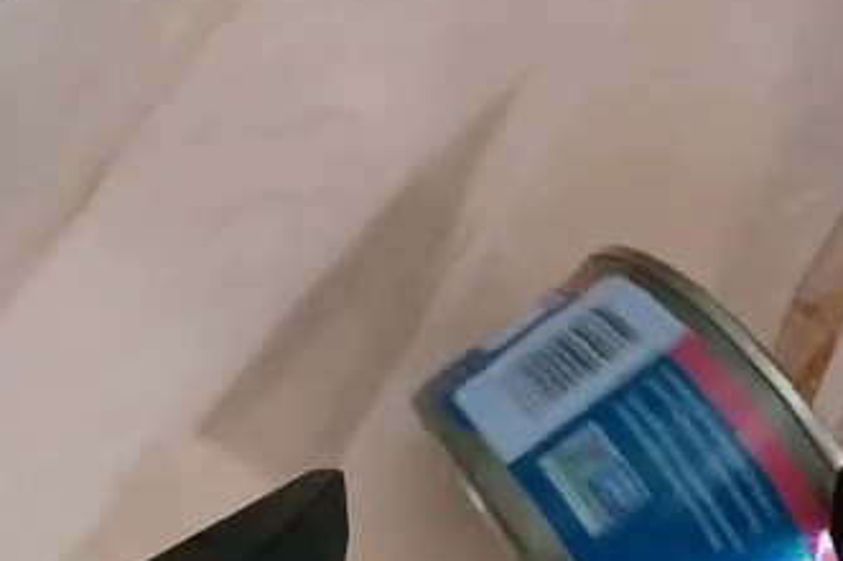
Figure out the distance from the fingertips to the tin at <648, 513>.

0.6 cm.

